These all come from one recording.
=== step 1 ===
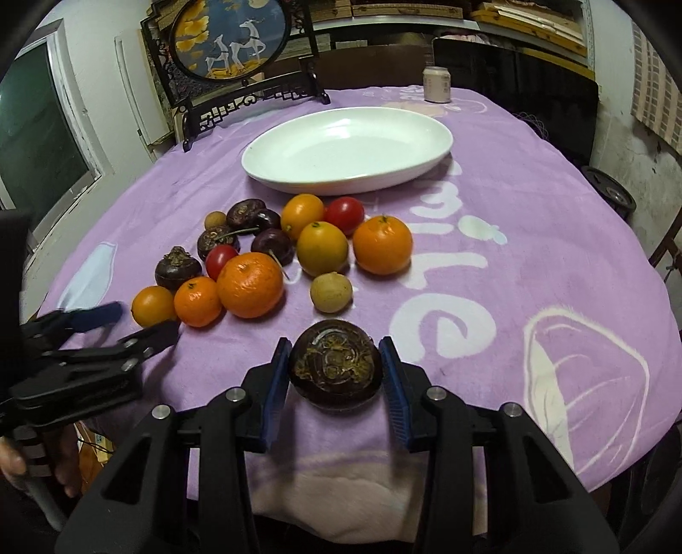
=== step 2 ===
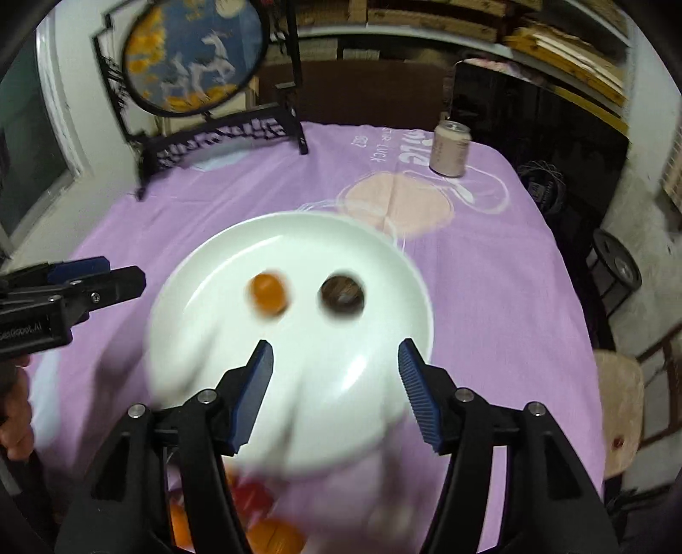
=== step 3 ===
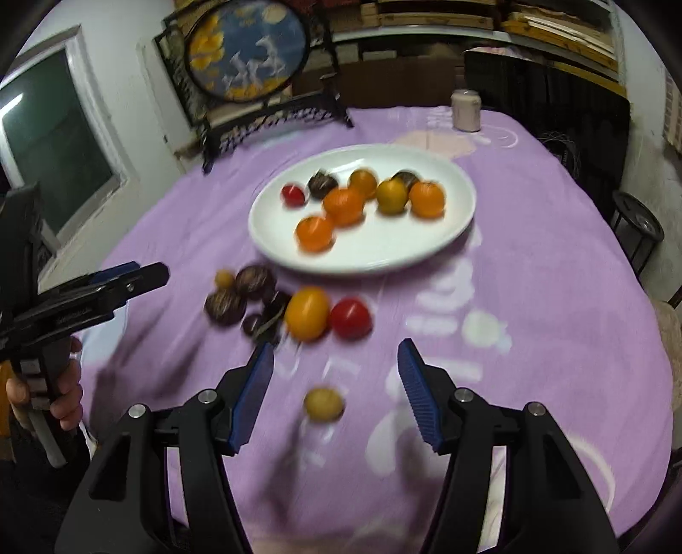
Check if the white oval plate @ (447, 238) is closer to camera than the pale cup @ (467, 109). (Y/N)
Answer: Y
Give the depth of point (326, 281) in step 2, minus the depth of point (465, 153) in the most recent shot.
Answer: -122 mm
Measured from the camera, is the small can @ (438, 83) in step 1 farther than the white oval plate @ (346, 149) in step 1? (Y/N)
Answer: Y
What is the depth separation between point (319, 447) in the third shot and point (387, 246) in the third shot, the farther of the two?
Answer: 102 mm
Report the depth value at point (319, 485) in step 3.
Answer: 126 mm
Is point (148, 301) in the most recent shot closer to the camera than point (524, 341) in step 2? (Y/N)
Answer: N
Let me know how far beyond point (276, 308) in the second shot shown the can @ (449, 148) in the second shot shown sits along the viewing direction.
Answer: 135 mm
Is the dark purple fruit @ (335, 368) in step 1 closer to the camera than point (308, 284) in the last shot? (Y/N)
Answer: Y
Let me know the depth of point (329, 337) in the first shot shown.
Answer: 108 mm
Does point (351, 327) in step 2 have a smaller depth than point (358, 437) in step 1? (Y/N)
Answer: N
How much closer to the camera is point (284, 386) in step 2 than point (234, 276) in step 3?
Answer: 55 mm
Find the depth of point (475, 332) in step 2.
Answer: 218 mm
